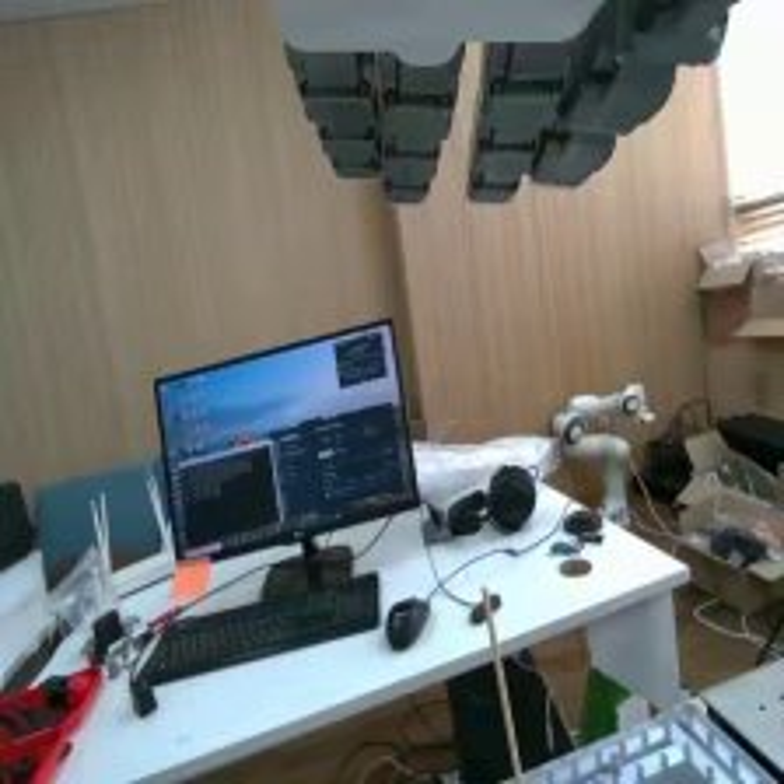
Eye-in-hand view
Whats the length of the monitor
I need it in meters.
Around 0.541 m.
Of the white desk and the monitor, which lies nearer to the camera?
The white desk.
